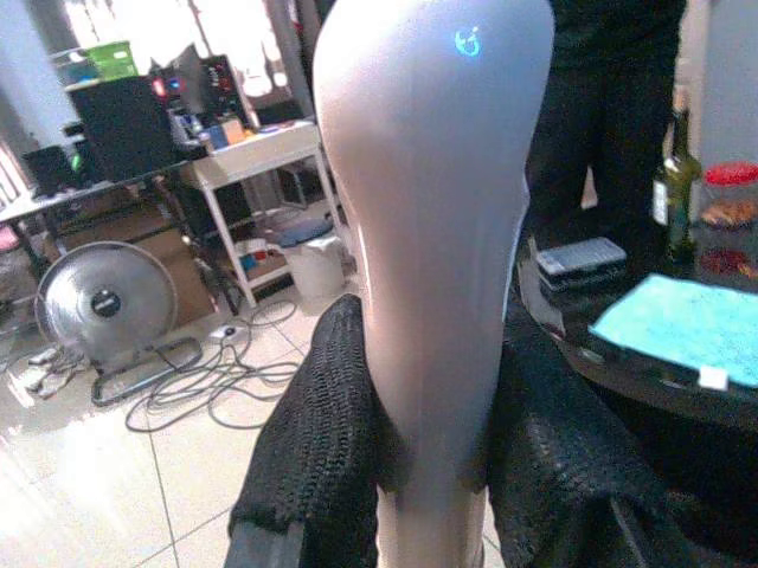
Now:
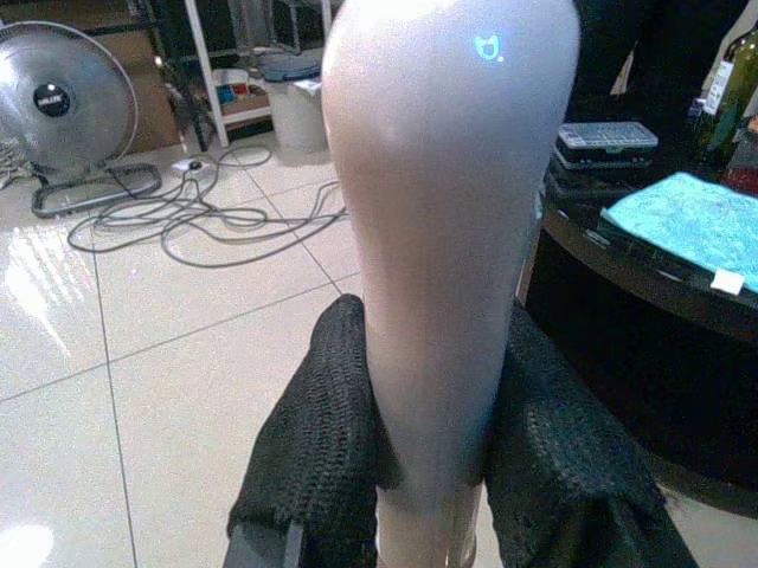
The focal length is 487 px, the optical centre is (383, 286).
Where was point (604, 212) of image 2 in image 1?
[592, 328]
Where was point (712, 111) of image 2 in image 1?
[662, 221]
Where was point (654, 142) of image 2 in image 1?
[623, 255]
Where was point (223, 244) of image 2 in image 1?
[265, 402]
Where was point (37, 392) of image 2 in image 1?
out of view
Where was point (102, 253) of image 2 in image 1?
[157, 431]
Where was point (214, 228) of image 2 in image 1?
[255, 388]
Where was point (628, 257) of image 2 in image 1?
[620, 368]
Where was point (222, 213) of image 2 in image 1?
[259, 372]
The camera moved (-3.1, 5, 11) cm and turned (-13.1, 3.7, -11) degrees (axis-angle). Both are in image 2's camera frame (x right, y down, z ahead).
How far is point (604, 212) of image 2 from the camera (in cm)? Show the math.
Same point in image 1: (592, 328)
Lens distortion: small
With the camera's turn undone = (592, 328) rotated by (13.1, -3.7, 11) degrees = (554, 252)
Shift in x = 554 - 604 = -50 px
Pixels from centre = 554 - 383 = 171 px
Depth = (focal length × move right - pixels from centre × move ahead) / shift = (487 × (-3.1) - 171 × 11) / (-50) = (-1509.7 - 1881) / (-50) = -3390.7 / (-50) = 67.8 cm
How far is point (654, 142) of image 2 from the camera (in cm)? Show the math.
Same point in image 1: (623, 255)
Lens distortion: small
With the camera's turn undone = (623, 255) rotated by (13.1, -3.7, 11) degrees = (604, 187)
Shift in x = 604 - 654 = -50 px
Pixels from centre = 604 - 383 = 221 px
Depth = (focal length × move right - pixels from centre × move ahead) / shift = (487 × (-3.1) - 221 × 11) / (-50) = (-1509.7 - 2431) / (-50) = -3940.7 / (-50) = 78.8 cm
